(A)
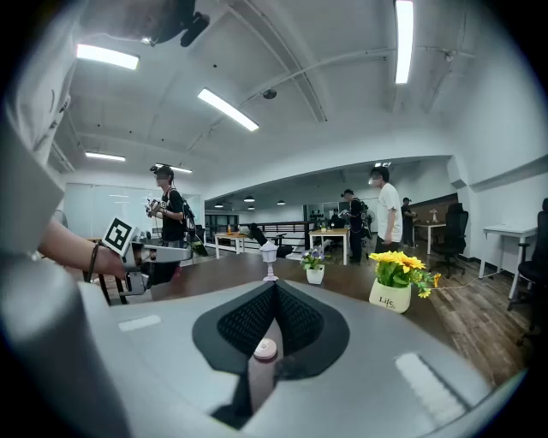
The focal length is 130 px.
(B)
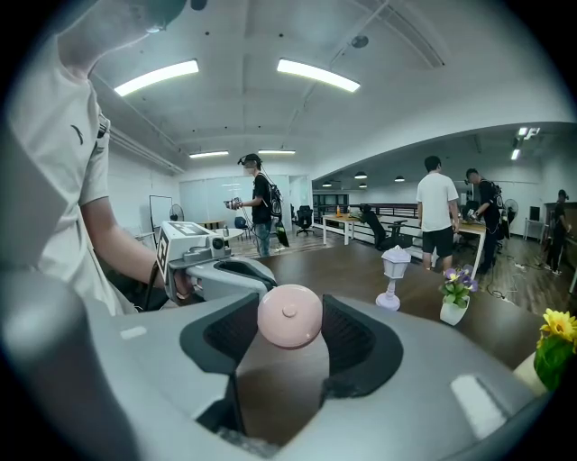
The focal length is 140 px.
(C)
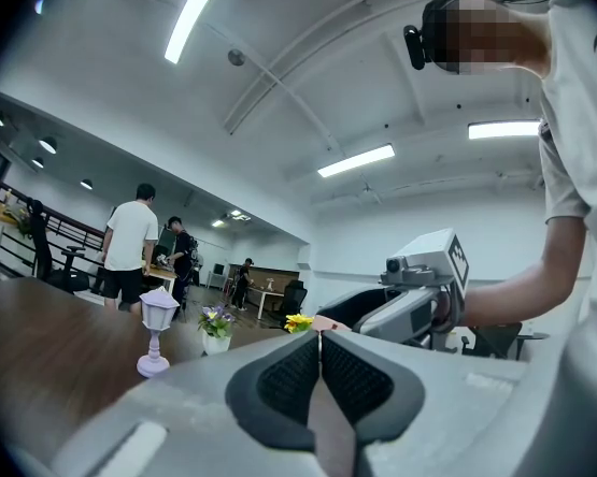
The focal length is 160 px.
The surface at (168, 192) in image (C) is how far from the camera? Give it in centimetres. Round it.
472 centimeters
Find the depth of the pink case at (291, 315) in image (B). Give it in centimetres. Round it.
9 centimeters
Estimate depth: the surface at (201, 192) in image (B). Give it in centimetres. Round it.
418 centimeters
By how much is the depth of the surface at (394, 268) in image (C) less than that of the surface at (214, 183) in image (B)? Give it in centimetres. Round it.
411 centimeters
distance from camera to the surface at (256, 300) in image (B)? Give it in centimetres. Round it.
9 centimeters
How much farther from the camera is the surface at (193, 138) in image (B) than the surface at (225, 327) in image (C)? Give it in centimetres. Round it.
282 centimeters
